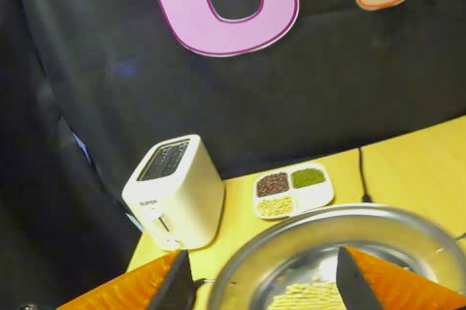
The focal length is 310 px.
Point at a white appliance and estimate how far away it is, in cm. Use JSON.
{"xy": [176, 188], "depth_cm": 46.4}
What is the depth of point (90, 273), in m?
0.57
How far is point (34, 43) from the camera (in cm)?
55.8
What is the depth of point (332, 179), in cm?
61.0
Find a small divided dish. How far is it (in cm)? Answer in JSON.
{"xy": [292, 190], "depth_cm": 60.1}
